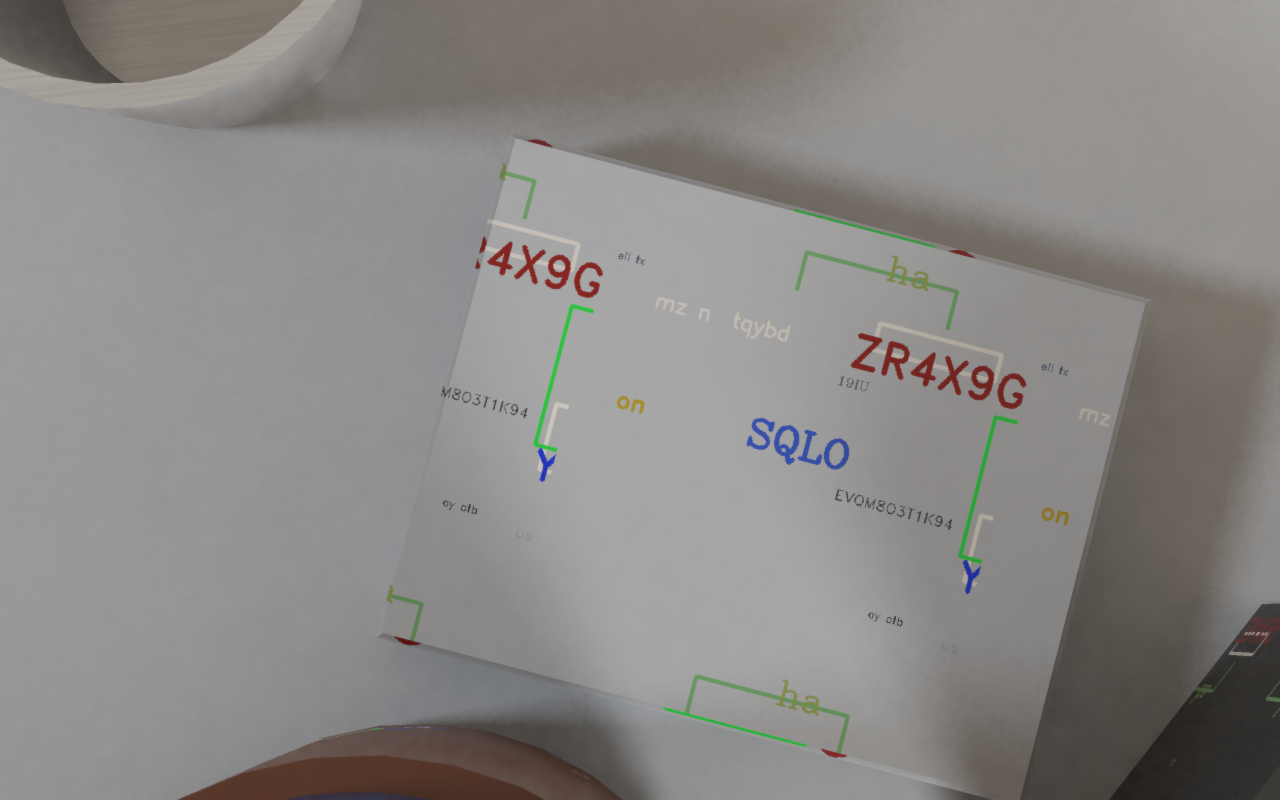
[INFO] point (1174,713) depth from viewpoint: 17.9 inches
[INFO] 3D distance between point (1279,652) and point (1212,790): 1.2 inches
[INFO] camera depth of point (970,452): 16.8 inches
[INFO] point (559,319) observed depth: 16.9 inches
[INFO] measured depth of point (468,330): 16.9 inches
[INFO] point (73,51) camera distance: 17.4 inches
[INFO] point (1279,652) range from camera: 16.4 inches
